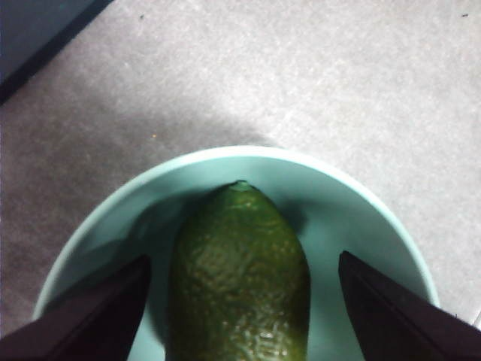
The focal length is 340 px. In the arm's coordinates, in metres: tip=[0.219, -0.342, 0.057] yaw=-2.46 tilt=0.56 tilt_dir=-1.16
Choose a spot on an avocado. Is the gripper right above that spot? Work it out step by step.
Avocado: pixel (239, 280)
Spot straight below the gripper: (248, 263)
Offset right in the picture ≈ -0.007 m
Offset up in the picture ≈ -0.004 m
Picture right, in the arm's axes = (cos(yaw), sin(yaw)) = (cos(-2.46), sin(-2.46)) = (-0.777, -0.630)
Picture up, in the arm's axes = (-sin(yaw), cos(yaw)) = (0.630, -0.777)
Move = offset right × picture right + offset up × picture up = -0.007 × (-0.777, -0.630) + (-0.004) × (0.630, -0.777) = (0.003, 0.008) m
Target = tip + move = (0.219, -0.342) + (0.003, 0.008) = (0.222, -0.334) m
Distance to move = √(0.003² + 0.008²) = 0.009 m
Lined up (within 0.02 m)? 0.009 < 0.02, so yes
